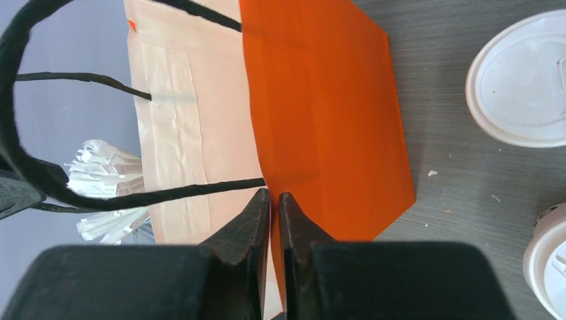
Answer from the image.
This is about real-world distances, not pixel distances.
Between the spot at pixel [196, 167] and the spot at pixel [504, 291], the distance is 226 millimeters.
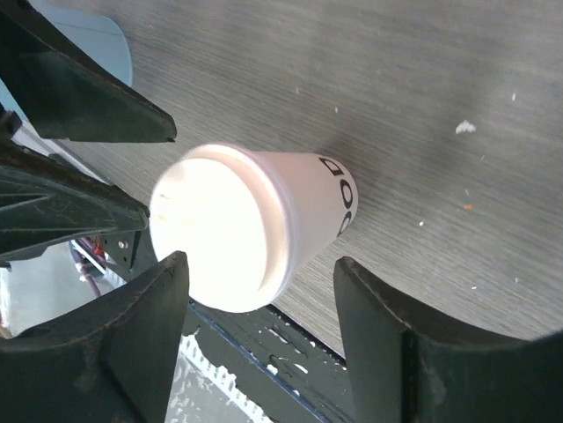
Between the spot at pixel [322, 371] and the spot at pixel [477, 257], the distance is 159 millimeters.
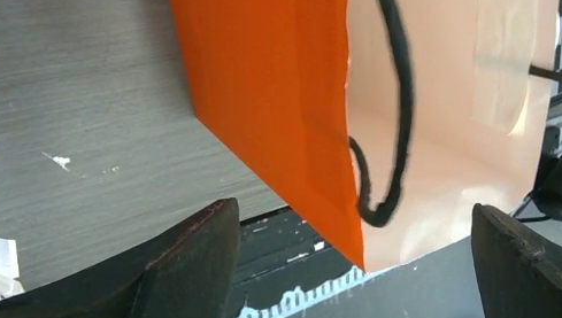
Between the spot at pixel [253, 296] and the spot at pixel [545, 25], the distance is 399 millimeters.
